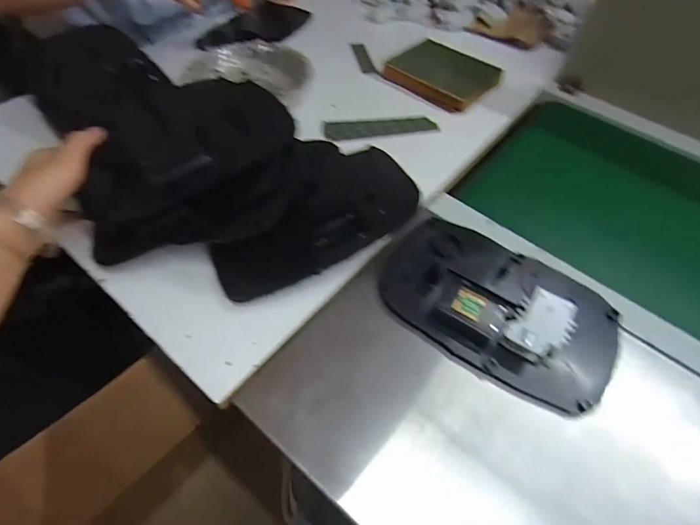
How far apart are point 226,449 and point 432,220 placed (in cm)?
76.5

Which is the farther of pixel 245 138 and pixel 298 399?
pixel 245 138

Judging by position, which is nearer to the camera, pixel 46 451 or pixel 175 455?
pixel 46 451

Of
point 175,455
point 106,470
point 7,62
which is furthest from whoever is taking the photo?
point 7,62

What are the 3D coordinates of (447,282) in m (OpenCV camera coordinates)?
(0.098, 0.020, 0.398)

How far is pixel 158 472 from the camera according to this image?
898 millimetres

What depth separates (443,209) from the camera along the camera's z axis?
0.472 metres

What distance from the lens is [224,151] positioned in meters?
0.403

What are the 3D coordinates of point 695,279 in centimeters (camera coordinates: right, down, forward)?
(49.9, 2.4, 56.8)

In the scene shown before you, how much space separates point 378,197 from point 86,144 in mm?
294

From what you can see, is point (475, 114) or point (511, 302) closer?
point (511, 302)

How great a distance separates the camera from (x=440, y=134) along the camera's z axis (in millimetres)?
566

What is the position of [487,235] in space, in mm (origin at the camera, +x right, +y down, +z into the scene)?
(156, -31, 446)

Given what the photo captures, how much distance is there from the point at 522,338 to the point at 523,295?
4.6cm

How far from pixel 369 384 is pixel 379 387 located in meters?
0.010

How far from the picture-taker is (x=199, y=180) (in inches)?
15.61

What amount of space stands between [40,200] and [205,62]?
15.82 inches

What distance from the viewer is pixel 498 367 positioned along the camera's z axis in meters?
0.358

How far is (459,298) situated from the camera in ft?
1.235

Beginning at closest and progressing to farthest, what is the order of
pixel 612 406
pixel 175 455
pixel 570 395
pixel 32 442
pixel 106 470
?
pixel 570 395
pixel 612 406
pixel 32 442
pixel 106 470
pixel 175 455

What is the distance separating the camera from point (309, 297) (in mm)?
397

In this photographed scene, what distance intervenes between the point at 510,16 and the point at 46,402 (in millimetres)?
1108

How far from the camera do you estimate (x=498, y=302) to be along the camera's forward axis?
0.376 metres
